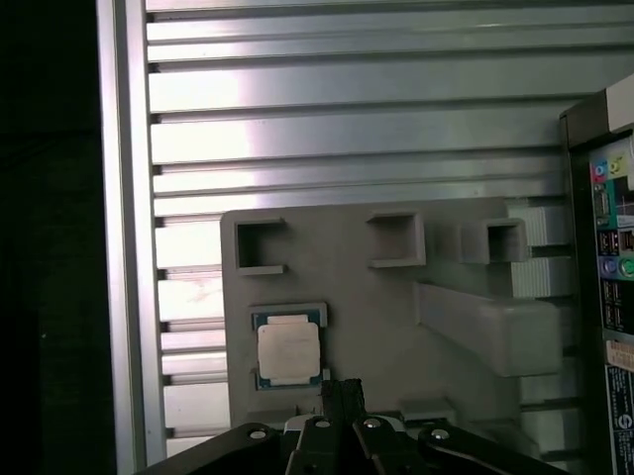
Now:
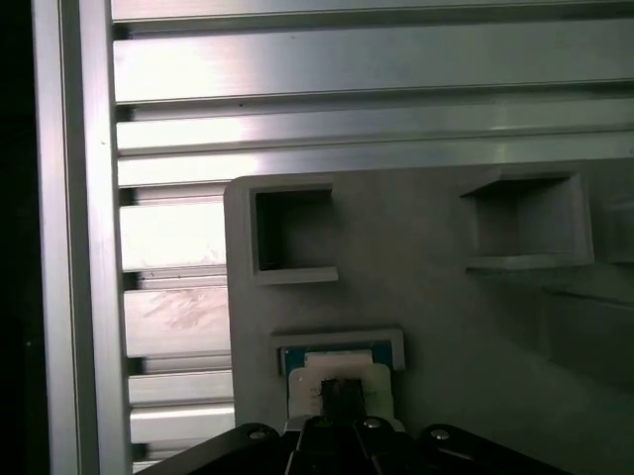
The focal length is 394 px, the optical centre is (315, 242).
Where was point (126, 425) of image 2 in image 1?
[159, 363]
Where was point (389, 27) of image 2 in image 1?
[323, 115]
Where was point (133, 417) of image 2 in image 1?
[163, 358]
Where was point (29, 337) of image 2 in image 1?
[44, 330]
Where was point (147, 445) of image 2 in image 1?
[171, 377]
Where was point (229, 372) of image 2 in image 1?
[223, 330]
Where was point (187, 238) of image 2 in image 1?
[197, 248]
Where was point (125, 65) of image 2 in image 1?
[158, 140]
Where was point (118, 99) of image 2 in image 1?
[154, 161]
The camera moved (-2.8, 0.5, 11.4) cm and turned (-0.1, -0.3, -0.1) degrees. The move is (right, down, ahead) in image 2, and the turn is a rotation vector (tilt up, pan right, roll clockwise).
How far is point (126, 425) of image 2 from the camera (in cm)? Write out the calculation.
Match in image 1: (159, 363)
Lens distortion: small
Without the rotation = (159, 363) rotated by (0.1, 0.3, 0.1) degrees = (161, 362)
Parallax in y = 362 - 425 = -63 px
Pixels from centre = 362 - 242 = 120 px
Depth = (focal length · move down - pixels from centre · move ahead) / parallax = (394 · 0.5 - 120 · 11.4) / (-63) = (197 - 1368) / (-63) = -1171 / (-63) = 18.6 cm
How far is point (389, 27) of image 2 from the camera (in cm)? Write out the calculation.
Match in image 1: (323, 115)
Lens distortion: small
Without the rotation = (323, 115) rotated by (0.1, 0.3, 0.1) degrees = (325, 114)
Parallax in y = 114 - 27 = 87 px
Pixels from centre = 114 - 242 = -128 px
Depth = (focal length · move down - pixels from centre · move ahead) / parallax = (394 · 0.5 - (-128) · 11.4) / 87 = (197 - (-1459.2)) / 87 = 1656.2 / 87 = 19.0 cm
